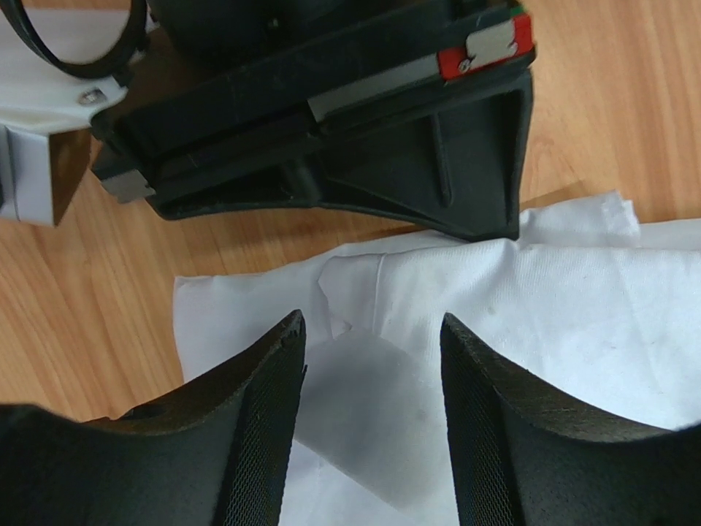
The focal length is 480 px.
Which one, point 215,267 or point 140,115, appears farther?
point 215,267

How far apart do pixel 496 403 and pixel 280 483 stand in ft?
0.189

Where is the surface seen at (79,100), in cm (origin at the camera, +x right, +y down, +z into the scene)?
(-6.2, -3.7, 11.1)

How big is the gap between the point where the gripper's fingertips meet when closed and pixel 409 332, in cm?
2.0

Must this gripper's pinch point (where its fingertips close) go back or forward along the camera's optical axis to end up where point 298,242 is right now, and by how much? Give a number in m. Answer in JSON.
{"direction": "forward", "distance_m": 0.039}

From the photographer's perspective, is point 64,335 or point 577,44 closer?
point 577,44

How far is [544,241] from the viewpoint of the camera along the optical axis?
6.35 inches

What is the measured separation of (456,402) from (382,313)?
55mm

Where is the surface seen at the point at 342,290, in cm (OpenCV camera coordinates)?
(-0.3, 1.0, 17.1)

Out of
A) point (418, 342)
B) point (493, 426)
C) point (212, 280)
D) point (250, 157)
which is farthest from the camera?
point (212, 280)

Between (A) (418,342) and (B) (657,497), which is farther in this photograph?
(A) (418,342)

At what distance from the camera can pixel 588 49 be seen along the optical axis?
171 mm

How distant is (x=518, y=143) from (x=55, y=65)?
11.3 centimetres

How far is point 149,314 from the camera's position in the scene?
0.197 meters

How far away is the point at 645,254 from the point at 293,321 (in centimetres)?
11.4

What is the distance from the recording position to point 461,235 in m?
0.161

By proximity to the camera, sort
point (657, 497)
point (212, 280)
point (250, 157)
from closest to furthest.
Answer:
point (657, 497) → point (250, 157) → point (212, 280)

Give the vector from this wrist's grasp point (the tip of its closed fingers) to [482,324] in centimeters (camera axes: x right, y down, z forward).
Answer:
(3.8, 0.1, 1.0)

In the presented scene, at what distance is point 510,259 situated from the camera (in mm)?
158

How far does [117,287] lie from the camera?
0.196 meters

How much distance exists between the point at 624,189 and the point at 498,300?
0.237 feet

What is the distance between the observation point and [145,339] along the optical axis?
19.8 centimetres

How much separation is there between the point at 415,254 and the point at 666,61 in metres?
0.120

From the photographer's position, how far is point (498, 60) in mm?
94

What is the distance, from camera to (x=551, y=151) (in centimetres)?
17.7

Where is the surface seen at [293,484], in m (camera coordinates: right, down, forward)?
(-0.024, 0.093, 0.199)

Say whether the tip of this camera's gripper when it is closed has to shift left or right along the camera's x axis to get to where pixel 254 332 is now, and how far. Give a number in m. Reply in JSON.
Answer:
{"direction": "left", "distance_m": 0.045}
